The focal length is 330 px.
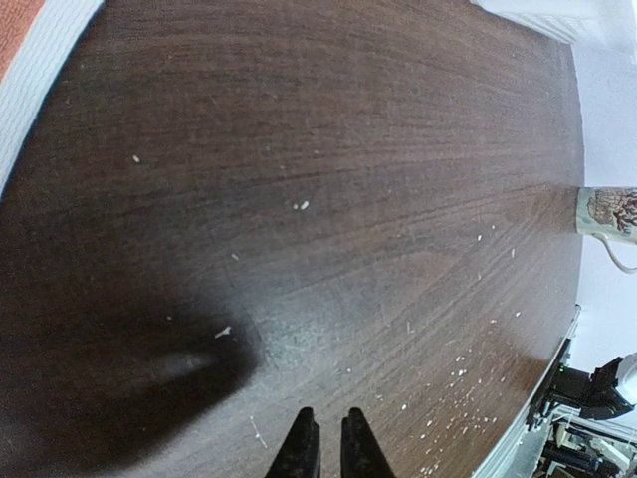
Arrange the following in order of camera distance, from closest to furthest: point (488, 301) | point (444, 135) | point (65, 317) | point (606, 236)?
point (65, 317) < point (444, 135) < point (488, 301) < point (606, 236)

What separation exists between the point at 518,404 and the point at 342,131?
39.7cm

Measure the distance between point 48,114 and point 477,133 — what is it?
0.201m

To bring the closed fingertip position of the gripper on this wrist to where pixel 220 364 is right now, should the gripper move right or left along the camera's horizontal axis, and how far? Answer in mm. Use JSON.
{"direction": "left", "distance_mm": 35}

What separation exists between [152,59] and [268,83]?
3.7 centimetres

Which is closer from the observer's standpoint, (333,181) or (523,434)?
(333,181)

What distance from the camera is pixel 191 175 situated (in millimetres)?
85

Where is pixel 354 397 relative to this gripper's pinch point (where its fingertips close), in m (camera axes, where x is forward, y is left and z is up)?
(0.046, -0.011, -0.013)

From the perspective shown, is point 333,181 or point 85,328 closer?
point 85,328

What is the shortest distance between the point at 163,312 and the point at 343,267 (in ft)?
0.216

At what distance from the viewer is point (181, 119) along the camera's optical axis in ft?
0.264

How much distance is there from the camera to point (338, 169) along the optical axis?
0.383 feet

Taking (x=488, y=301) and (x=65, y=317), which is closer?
(x=65, y=317)

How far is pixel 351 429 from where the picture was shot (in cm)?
7.8

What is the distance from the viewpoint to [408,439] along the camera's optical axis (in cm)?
17.7

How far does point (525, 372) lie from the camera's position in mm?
325

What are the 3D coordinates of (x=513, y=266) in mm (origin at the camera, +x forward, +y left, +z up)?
(238, -148, -14)

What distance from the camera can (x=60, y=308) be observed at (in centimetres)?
6.6

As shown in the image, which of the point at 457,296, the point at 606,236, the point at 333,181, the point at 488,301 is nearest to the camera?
the point at 333,181

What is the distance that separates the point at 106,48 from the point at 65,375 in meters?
0.088

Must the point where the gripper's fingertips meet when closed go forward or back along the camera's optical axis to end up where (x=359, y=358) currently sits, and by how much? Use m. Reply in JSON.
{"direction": "forward", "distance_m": 0.044}

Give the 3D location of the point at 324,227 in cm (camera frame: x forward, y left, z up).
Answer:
(11.6, 0.1, 0.7)

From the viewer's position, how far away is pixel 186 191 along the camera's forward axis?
8.5cm

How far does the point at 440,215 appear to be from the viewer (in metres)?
0.160

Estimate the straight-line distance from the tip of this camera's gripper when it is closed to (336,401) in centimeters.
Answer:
4.1

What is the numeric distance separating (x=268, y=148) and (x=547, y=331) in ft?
1.426

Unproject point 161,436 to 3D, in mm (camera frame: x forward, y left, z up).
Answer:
(86, 52, -59)
